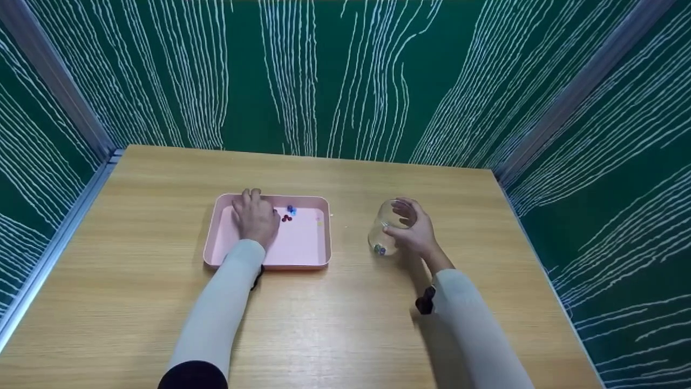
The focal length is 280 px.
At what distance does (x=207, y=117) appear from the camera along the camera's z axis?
0.74 m

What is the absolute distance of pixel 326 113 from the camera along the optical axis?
0.75m

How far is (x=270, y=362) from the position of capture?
514 millimetres

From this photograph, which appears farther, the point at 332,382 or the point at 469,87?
the point at 469,87

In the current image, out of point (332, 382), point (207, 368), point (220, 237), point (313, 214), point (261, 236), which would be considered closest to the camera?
point (207, 368)

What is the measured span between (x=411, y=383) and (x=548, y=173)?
2.173 feet

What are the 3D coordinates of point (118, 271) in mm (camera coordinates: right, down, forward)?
(-445, 155, 592)

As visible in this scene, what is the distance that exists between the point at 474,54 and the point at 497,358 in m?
0.60

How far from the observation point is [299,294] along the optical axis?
1.968 ft

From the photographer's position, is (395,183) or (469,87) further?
(395,183)

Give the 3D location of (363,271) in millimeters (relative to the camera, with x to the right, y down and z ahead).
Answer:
(71, 170, 652)

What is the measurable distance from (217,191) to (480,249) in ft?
2.28

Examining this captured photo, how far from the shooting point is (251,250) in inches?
20.59

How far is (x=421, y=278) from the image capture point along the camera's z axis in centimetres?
65.4

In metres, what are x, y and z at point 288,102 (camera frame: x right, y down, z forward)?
(-0.110, -0.236, 0.715)

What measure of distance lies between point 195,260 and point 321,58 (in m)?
0.52

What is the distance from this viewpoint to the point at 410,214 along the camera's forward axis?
63.8 cm

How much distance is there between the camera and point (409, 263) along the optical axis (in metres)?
0.68

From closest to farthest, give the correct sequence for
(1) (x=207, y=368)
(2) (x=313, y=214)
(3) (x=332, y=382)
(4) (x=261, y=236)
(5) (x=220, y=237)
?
(1) (x=207, y=368)
(3) (x=332, y=382)
(4) (x=261, y=236)
(5) (x=220, y=237)
(2) (x=313, y=214)

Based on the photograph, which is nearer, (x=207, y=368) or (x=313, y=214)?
(x=207, y=368)

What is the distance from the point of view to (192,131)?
0.78 m

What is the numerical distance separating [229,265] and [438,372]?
0.44 m

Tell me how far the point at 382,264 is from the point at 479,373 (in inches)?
11.52
